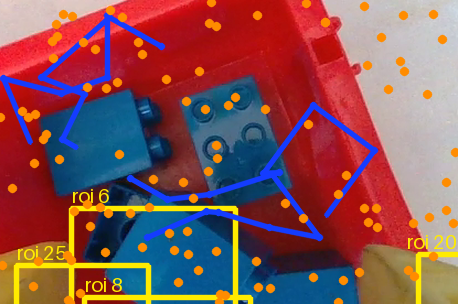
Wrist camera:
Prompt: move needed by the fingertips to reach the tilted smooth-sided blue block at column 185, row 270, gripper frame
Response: 0.9 centimetres left, 2.8 centimetres down and 2.4 centimetres forward

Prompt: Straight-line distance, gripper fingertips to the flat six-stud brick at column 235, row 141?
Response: 8.0 centimetres

